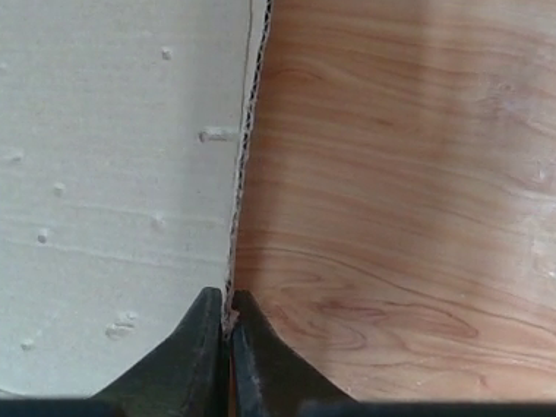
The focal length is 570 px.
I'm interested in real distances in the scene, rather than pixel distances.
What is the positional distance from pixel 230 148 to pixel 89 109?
51mm

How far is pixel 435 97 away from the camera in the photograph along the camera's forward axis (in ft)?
0.563

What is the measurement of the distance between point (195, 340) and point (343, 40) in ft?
0.351

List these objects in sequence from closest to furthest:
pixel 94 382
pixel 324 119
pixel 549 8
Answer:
pixel 549 8 < pixel 324 119 < pixel 94 382

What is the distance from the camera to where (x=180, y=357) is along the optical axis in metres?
0.094

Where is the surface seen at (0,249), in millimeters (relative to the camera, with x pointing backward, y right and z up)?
(-209, -106, -16)

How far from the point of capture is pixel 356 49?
6.80 inches

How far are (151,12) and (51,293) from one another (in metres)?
0.107

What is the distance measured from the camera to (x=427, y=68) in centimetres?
16.9

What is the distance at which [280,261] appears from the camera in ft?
0.674

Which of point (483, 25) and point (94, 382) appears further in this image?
point (94, 382)

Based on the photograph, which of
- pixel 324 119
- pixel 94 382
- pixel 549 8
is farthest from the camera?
pixel 94 382

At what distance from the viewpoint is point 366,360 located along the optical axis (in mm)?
210

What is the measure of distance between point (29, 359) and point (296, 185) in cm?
12.4

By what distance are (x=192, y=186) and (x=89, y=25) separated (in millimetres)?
62

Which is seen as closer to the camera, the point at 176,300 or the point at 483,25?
the point at 483,25

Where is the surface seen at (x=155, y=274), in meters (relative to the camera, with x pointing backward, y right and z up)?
(-0.193, -0.042, -0.023)

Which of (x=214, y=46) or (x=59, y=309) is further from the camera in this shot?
(x=59, y=309)

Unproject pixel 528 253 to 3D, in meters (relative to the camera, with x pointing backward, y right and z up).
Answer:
(-0.180, 0.077, -0.014)

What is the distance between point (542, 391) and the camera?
0.195 m

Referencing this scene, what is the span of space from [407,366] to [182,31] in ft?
0.453

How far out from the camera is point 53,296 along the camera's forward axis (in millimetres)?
206

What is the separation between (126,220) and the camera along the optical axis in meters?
0.192
